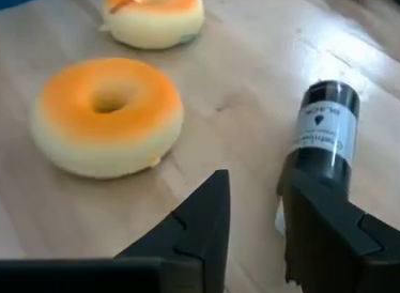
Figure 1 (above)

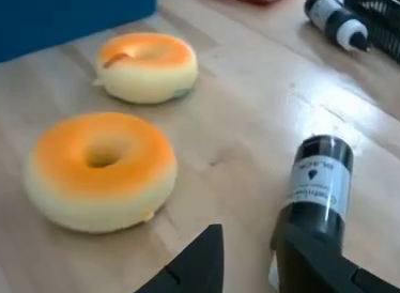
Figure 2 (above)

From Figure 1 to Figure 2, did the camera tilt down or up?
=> Up.
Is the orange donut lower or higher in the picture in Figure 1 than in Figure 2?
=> Higher.
